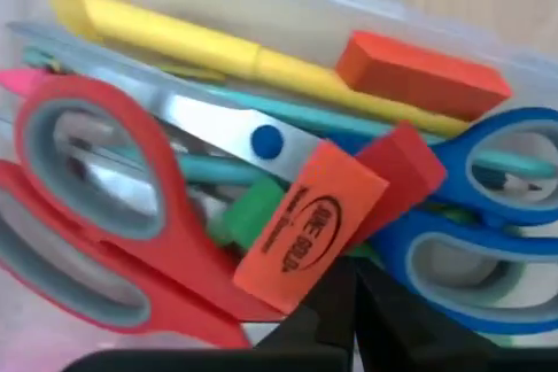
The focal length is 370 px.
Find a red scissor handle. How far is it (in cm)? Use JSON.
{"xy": [170, 246], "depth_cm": 10.7}
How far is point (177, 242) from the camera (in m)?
0.106
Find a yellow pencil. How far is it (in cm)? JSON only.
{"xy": [99, 18], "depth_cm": 10.6}
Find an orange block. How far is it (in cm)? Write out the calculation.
Position in the image: (392, 69)
Edges: (342, 55), (503, 99)
Size in pixels = √((503 − 342)² + (99 − 55)²) = 167 px
Actual size ≈ 4.8 cm
Depth = focal length × actual size ÷ size in pixels = 370 × 4.8 ÷ 167 = 10.6 cm
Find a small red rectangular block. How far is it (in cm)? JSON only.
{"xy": [400, 159], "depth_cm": 9.5}
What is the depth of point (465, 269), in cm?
14.0
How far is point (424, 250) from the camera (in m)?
0.135
